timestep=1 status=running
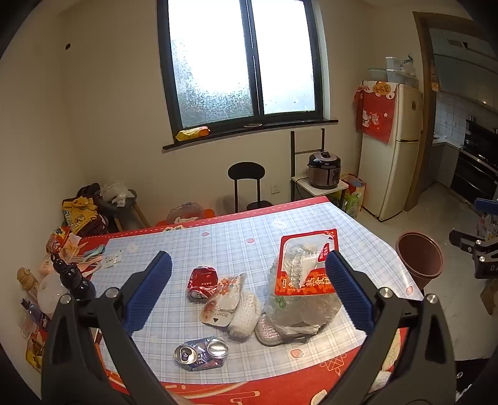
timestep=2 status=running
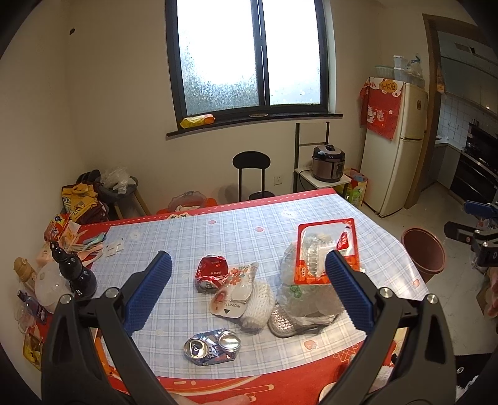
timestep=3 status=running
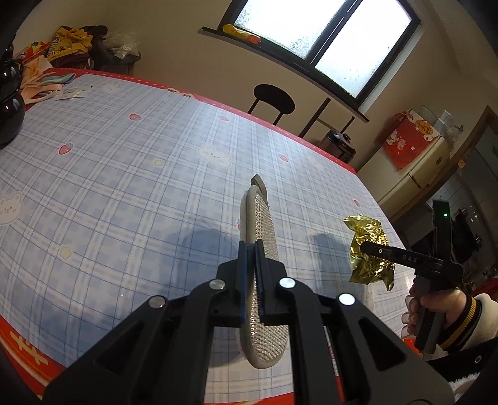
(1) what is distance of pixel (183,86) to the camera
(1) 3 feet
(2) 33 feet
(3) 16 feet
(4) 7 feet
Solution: 1
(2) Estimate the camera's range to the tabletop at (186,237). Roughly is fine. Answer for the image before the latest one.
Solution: 2 feet
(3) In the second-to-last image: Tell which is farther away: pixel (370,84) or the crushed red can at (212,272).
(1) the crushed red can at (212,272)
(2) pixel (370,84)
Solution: 2
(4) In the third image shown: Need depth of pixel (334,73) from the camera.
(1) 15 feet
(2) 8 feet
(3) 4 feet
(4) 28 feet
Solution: 3
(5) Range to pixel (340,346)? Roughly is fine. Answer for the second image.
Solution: 1 foot
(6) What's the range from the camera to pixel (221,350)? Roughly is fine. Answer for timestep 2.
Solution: 1 foot
